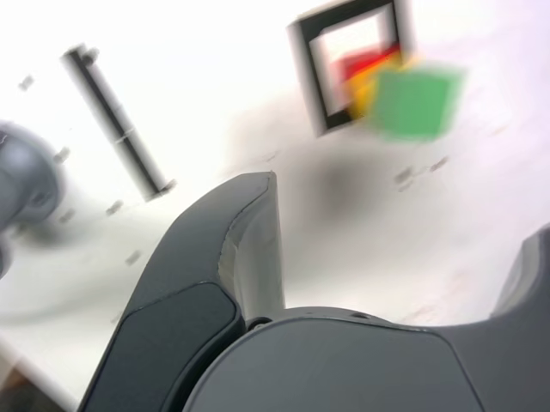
Prompt: What's the depth to the surface at <441, 247>? (Unit: meters)
Response: It's roughly 0.423 m from the lens.

Prompt: Along the optical axis, what's the offset from the surface at <464, 75> to the surface at <412, 297>? (Unit: meters)
Response: Approximately 0.138 m.

Prompt: Camera distance of the surface at <284, 79>? (Unit: meters)
Response: The surface at <284, 79> sits about 0.307 m away.

Prompt: camera to the surface at <351, 221> distance pls
(Unit: meters)
Response: Approximately 0.391 m.

Prompt: Now find how far the surface at <351, 221> is from the surface at <400, 225>. (Unit: meters)
Response: Looks like 0.063 m.

Prompt: Is the surface at <400, 225> more than 0.25 m from where the picture was taken? Answer yes or no.
Response: yes

Prompt: Work out how far the surface at <380, 147> is from the surface at <464, 75>. (Unit: meters)
Response: It's about 0.102 m.

Prompt: Need depth of the surface at <380, 147> from the camera. (Unit: meters)
Response: Around 0.350 m.

